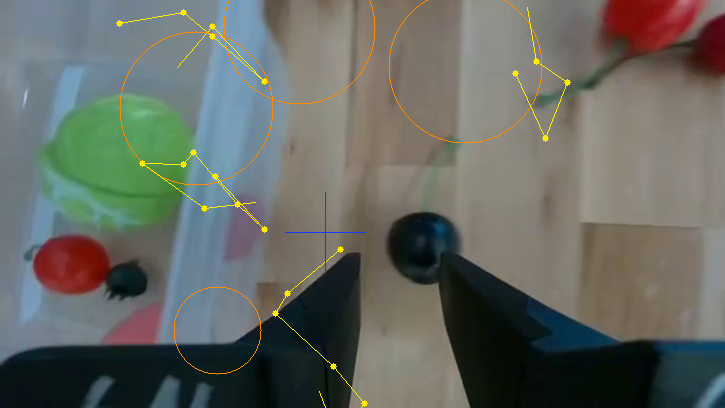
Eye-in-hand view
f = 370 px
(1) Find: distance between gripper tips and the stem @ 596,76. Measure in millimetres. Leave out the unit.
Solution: 99
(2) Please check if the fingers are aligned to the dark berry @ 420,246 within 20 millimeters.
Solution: yes
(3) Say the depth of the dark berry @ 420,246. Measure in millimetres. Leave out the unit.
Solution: 123
